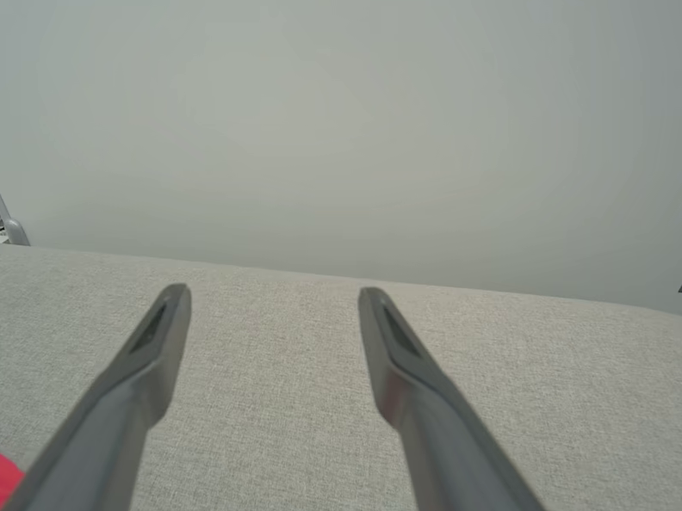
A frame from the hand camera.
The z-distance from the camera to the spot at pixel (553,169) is 559 millimetres.
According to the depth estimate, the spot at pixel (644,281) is 623 millimetres from the camera.
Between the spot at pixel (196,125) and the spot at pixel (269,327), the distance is 370 millimetres.
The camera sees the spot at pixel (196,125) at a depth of 596 millimetres.
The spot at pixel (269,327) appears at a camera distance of 374 millimetres.
